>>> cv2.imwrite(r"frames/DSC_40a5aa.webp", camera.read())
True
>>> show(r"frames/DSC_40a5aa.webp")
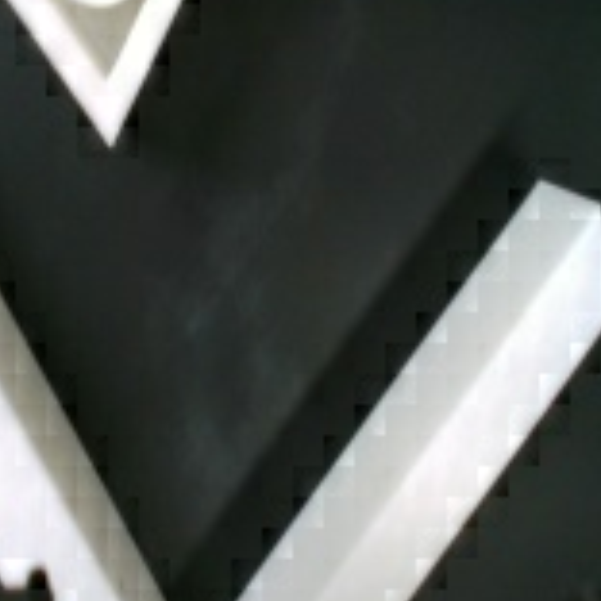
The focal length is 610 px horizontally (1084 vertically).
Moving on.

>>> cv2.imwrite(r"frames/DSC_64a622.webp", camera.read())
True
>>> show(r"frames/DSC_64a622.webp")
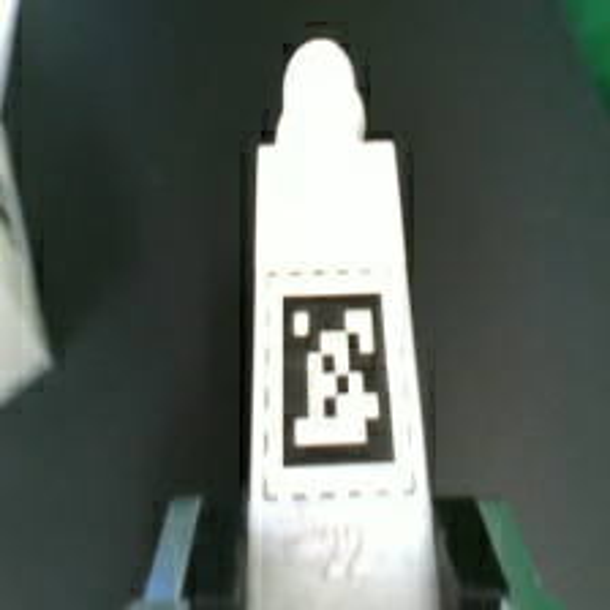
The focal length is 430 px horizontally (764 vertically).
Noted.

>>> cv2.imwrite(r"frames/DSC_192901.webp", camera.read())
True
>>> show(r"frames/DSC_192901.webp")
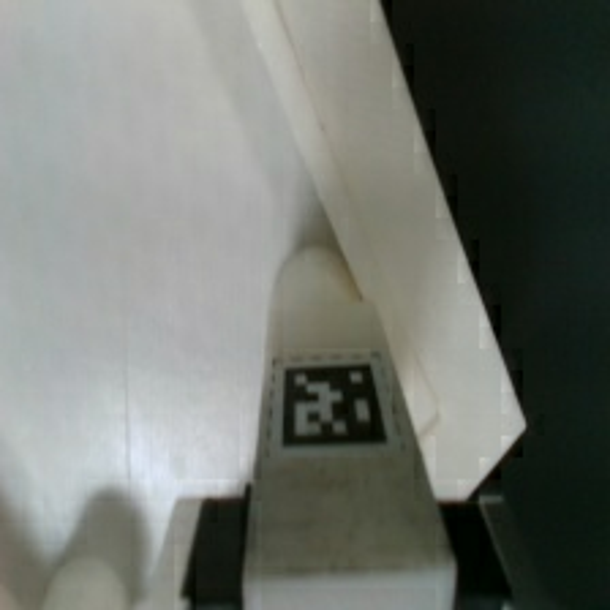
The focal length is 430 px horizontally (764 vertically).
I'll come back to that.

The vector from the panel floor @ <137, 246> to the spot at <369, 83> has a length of 0.083 m.
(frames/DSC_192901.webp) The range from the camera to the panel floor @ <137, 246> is 0.145 m.
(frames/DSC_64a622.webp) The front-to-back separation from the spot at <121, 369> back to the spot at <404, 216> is 0.026 m.
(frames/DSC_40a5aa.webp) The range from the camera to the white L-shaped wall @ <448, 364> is 0.199 m.
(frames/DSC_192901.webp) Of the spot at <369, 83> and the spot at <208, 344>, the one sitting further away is the spot at <208, 344>.
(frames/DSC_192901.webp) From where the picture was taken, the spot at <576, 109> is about 0.145 m away.
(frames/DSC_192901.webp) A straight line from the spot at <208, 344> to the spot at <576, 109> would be 0.134 m long.
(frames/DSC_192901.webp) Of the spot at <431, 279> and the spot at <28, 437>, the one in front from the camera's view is the spot at <431, 279>.
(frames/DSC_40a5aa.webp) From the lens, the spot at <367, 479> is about 0.196 m away.
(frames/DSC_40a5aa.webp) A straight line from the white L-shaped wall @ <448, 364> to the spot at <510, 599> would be 0.075 m long.
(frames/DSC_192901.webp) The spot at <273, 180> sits 0.142 m from the camera.
